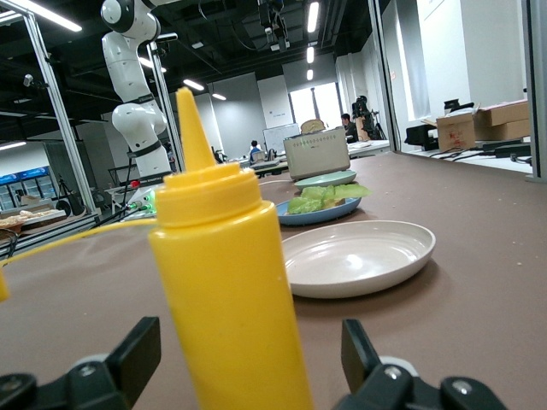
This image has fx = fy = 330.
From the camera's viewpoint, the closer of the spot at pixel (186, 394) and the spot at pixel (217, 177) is the spot at pixel (217, 177).
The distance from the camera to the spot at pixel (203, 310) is 4.5 inches.
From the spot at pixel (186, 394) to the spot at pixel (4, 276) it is 28.0 inches.
